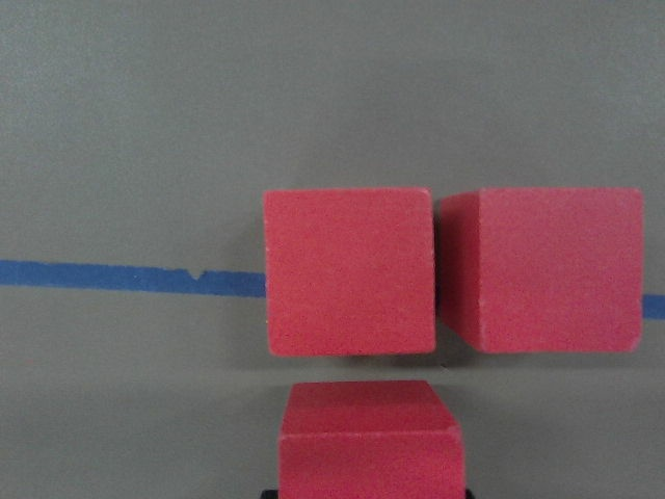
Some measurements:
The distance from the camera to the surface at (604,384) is 19.9 centimetres.
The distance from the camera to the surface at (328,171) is 19.2 centimetres.
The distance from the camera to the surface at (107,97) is 18.8 centimetres.
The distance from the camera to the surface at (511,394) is 19.9 centimetres.
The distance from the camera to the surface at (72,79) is 18.7 centimetres.
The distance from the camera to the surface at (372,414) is 14.3 centimetres.
